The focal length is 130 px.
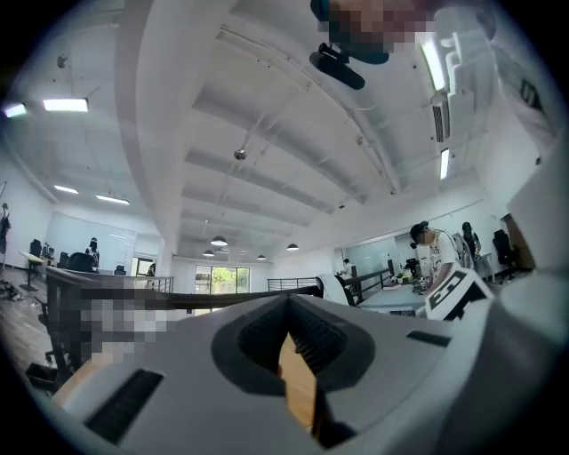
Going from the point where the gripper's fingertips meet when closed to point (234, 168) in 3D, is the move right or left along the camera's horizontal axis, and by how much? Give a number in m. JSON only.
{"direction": "left", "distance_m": 1.344}

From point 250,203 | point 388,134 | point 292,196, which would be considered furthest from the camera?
point 250,203

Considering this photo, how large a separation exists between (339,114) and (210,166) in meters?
3.141

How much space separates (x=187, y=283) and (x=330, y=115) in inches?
325.20

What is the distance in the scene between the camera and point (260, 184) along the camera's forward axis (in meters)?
3.808

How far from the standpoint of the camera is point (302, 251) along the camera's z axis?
21.114 ft

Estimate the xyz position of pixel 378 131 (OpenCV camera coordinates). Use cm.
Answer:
(187.7, -192.1, 198.3)

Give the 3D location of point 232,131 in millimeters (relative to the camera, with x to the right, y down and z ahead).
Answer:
(-1048, -1973, 2285)

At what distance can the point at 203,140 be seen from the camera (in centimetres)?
239.3

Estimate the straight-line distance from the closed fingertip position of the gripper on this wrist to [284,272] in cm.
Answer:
707.9

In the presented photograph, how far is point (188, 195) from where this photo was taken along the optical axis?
398.0 centimetres

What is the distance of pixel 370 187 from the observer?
3933 mm

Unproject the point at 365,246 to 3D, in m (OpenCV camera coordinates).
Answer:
(3.354, 0.788, 4.947)

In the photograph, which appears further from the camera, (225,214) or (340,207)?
(225,214)

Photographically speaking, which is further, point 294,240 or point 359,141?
point 294,240

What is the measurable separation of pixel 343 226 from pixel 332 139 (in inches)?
142.04

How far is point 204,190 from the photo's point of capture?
4.053m

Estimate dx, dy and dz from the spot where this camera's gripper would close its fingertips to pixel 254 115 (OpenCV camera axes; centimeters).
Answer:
(-53.6, -208.1, 187.3)

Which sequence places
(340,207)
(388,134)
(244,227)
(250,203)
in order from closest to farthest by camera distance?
(388,134) < (340,207) < (250,203) < (244,227)

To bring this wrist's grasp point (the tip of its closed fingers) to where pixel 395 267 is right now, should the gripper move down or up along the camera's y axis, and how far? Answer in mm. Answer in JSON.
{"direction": "down", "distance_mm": 1437}

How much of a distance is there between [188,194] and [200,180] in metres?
0.902

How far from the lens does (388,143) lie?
2.212 m

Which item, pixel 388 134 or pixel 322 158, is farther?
pixel 322 158

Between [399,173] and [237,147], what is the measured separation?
4340 mm

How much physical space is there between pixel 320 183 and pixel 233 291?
6.360 metres

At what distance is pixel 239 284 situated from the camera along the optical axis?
6.407 metres

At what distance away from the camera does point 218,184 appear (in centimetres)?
384.3
